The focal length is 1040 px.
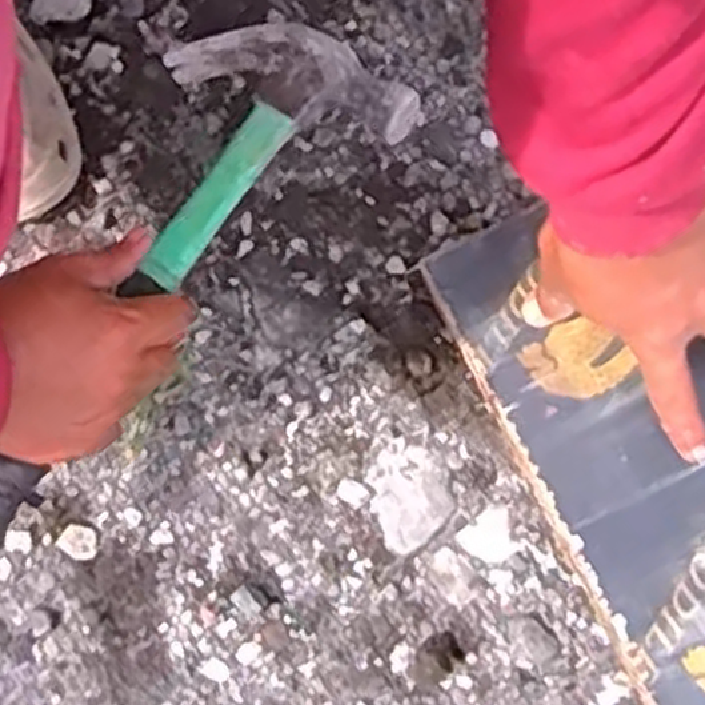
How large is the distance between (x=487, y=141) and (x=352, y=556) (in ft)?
0.826

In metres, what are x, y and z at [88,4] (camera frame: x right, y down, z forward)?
(-0.166, -0.219, 0.652)

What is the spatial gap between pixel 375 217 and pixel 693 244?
226mm

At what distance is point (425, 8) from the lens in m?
0.621

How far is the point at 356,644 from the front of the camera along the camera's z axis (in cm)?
58.0

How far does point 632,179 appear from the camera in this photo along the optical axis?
36.7 cm

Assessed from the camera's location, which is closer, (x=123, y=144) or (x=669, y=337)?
(x=669, y=337)

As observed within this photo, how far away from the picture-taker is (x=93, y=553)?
1.991 feet

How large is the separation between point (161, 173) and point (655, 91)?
37.0 centimetres

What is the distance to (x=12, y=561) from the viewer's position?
0.610 m

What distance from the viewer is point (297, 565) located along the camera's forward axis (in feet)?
1.937

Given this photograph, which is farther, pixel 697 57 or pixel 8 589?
pixel 8 589

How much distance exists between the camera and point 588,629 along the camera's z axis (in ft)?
1.831

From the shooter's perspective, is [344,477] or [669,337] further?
[344,477]

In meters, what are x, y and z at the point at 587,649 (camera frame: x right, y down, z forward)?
(0.125, 0.158, 0.557)

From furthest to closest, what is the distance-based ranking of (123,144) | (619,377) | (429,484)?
1. (123,144)
2. (429,484)
3. (619,377)

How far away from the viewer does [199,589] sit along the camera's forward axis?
59.4 cm

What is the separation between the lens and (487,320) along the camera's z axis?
1.738 ft

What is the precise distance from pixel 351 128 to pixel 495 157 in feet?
0.287

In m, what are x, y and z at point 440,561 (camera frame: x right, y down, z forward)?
(0.049, 0.115, 0.576)

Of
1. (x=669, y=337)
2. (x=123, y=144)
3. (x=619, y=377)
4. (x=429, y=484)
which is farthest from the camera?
(x=123, y=144)

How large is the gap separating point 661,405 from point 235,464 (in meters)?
0.245

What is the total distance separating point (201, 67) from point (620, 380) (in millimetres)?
284
